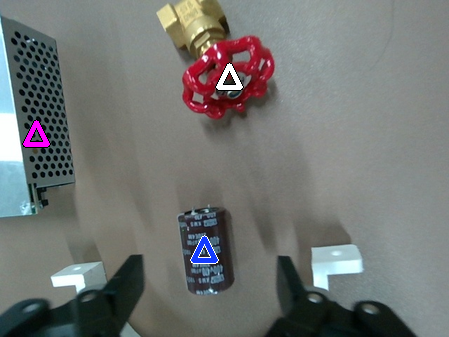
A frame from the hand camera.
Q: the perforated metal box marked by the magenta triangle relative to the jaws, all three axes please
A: Left: 115 millimetres, up: 86 millimetres, forward: 20 millimetres.
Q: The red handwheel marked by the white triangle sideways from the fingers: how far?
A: Right: 11 millimetres.
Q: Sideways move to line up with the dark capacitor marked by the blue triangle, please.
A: Left: 2 millimetres.
